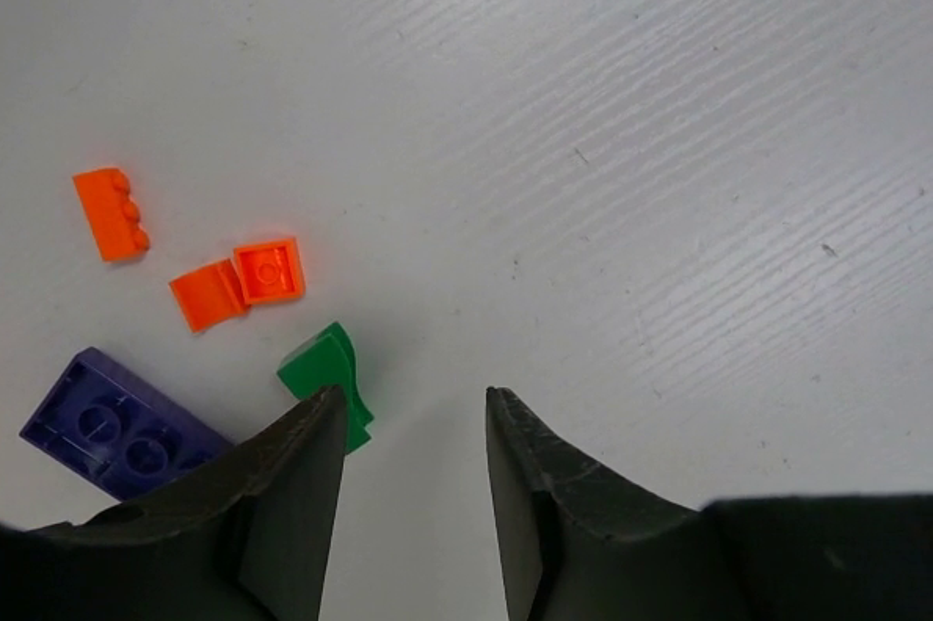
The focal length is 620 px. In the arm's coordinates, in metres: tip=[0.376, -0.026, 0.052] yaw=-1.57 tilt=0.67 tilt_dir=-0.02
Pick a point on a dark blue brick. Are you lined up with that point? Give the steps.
Dark blue brick: at (105, 424)
Spot straight below the gripper: (414, 360)
Gap right in the picture ≈ -0.090 m
Gap up in the picture ≈ -0.016 m
Picture right, in the arm's axes = (cos(yaw), sin(yaw)) = (cos(-1.57), sin(-1.57)) = (0.001, -1.000)
Picture up, in the arm's axes = (-sin(yaw), cos(yaw)) = (1.000, 0.001)
Move = gap right * picture right + gap up * picture up = -0.090 * (0.001, -1.000) + (-0.016) * (1.000, 0.001) = (-0.016, 0.090) m
Goal = tip + move = (0.376, -0.026) + (-0.016, 0.090) = (0.360, 0.064) m
Length of the move = sqrt((-0.016)^2 + 0.090^2) = 0.091 m
Lined up (within 0.02 m)? 0.091 >= 0.02, so no
